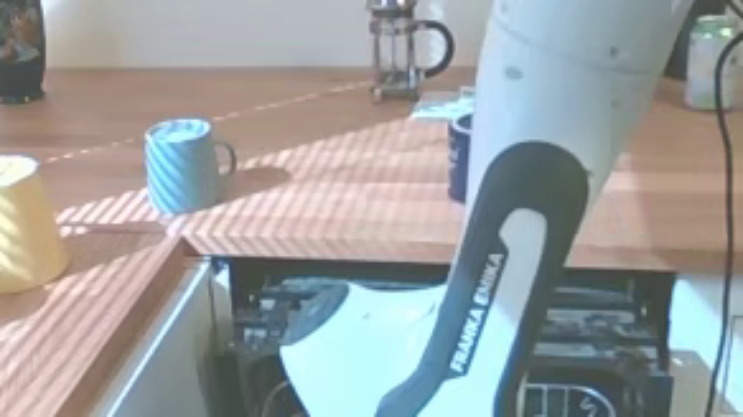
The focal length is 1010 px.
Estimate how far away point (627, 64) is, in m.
0.581
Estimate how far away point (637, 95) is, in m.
0.596
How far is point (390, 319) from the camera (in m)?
0.735
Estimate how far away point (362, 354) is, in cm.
73.7
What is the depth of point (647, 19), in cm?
57.0
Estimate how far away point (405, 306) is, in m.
0.738
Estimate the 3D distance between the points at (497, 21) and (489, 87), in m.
0.041
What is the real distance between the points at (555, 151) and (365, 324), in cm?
21.8
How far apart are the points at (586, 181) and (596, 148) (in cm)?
2.1
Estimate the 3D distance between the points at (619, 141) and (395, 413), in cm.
22.0
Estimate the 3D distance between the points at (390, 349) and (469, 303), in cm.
14.8
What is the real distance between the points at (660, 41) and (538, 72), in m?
0.072
